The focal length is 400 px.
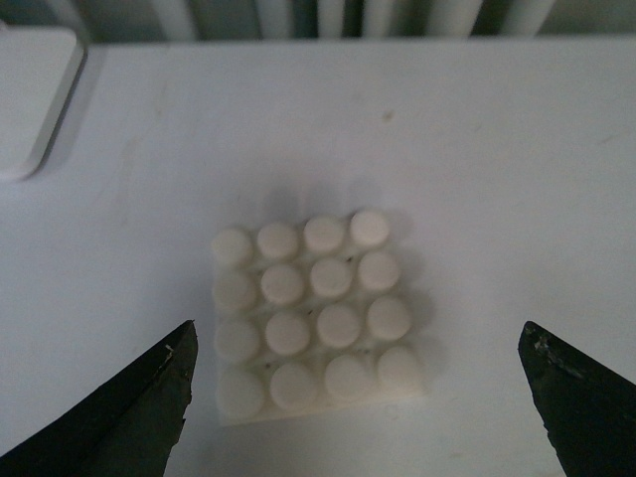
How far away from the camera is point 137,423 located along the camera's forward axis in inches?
2.84

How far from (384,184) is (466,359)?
0.440 feet

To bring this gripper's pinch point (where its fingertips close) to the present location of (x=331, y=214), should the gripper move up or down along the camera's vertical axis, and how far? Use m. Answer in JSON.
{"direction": "up", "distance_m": 0.044}

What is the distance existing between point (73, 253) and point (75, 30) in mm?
265

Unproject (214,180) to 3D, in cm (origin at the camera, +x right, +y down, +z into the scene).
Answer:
(-7.9, -4.8, 30.1)

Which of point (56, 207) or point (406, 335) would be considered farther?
point (56, 207)

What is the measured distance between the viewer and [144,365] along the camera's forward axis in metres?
0.08

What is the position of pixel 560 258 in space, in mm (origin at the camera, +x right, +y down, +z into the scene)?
(162, 10, 263)

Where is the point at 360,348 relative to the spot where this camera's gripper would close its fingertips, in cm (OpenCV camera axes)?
(1.7, 4.0, 13.5)

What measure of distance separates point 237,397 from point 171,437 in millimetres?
143

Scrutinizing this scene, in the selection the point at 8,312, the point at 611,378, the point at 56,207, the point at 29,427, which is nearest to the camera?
the point at 611,378

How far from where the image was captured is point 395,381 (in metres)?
0.23

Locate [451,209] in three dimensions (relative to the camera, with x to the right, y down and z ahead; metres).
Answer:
(0.095, -0.025, 0.283)

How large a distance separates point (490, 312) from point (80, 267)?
0.27 m

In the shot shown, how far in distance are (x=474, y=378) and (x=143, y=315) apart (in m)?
0.21

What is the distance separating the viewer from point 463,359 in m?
0.23

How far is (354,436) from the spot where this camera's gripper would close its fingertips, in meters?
0.15

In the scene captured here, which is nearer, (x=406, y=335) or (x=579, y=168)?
(x=406, y=335)

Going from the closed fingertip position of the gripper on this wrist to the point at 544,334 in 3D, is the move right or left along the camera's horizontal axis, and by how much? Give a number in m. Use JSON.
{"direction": "right", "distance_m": 0.045}

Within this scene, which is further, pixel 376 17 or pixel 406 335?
pixel 376 17

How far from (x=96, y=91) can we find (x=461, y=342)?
36.3cm

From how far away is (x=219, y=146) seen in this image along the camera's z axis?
1.037 feet

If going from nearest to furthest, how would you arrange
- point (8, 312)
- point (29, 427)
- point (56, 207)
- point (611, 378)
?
point (611, 378) → point (29, 427) → point (8, 312) → point (56, 207)

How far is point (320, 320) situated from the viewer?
0.786ft

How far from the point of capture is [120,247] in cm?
27.7

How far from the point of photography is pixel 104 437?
63 millimetres

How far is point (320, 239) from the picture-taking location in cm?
26.3
